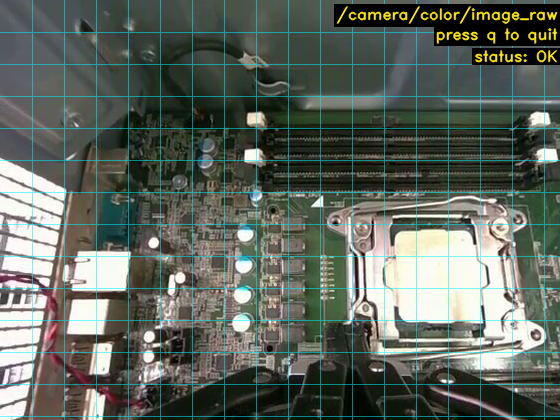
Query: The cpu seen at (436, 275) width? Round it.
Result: 2 inches.
